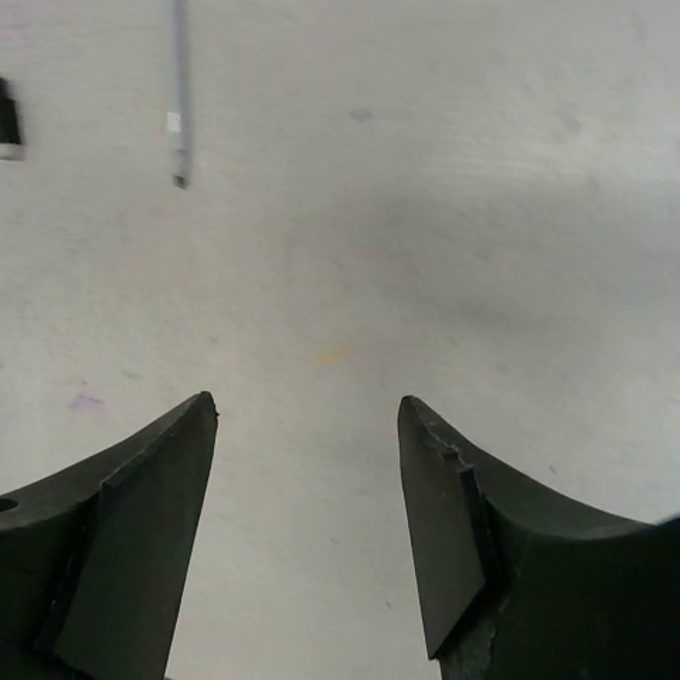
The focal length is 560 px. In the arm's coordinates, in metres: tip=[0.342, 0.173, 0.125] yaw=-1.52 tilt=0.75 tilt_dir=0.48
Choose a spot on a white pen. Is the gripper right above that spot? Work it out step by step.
White pen: pixel (176, 121)
Spot straight below the gripper: (404, 335)
Offset right in the image ≈ -0.112 m
Offset up in the image ≈ 0.097 m
Image right, in the arm's axes = (cos(yaw), sin(yaw)) = (cos(-1.52), sin(-1.52)) = (0.051, -0.999)
Image up, in the arm's axes = (-sin(yaw), cos(yaw)) = (0.999, 0.051)
Move = offset right × image right + offset up × image up = -0.112 × (0.051, -0.999) + 0.097 × (0.999, 0.051) = (0.091, 0.117) m
Goal = tip + move = (0.342, 0.173) + (0.091, 0.117) = (0.433, 0.290) m
Distance to move = √(0.091² + 0.117²) = 0.148 m
Lined up (within 0.02 m)? 0.148 ≥ 0.02, so no
